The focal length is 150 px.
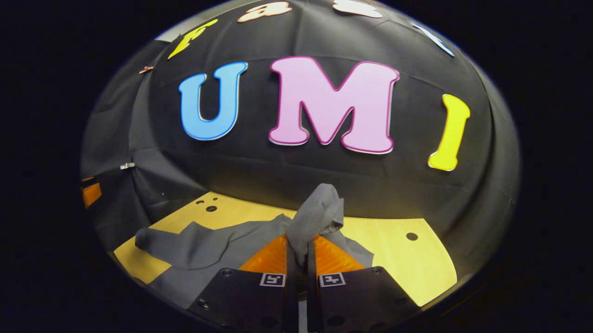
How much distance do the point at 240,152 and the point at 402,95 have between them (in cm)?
55.0

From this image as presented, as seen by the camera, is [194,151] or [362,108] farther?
[194,151]

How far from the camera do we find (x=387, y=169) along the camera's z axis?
0.402m

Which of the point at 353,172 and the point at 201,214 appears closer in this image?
the point at 353,172

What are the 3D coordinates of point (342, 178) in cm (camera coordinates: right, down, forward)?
(14.3, 2.9, 45.4)

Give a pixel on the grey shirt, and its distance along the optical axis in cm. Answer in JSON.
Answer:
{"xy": [204, 247], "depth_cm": 32.2}

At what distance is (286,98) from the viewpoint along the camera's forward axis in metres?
0.361

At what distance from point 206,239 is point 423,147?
754mm

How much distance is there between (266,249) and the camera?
10.5 cm

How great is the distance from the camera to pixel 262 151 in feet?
1.504

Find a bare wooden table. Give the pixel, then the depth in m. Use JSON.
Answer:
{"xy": [394, 254], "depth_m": 0.319}

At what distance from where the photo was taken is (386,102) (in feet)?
1.007

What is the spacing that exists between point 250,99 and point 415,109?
19.24 inches

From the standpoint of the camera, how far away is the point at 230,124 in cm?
42.6

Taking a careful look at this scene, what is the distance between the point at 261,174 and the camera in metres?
0.512

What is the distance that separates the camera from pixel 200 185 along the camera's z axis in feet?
2.070

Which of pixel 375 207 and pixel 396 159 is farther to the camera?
pixel 375 207

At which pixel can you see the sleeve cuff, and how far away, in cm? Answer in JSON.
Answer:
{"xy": [319, 215], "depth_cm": 13.6}

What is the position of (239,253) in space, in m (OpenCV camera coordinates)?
(-0.165, 0.268, 0.338)

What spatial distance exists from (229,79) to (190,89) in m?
0.176
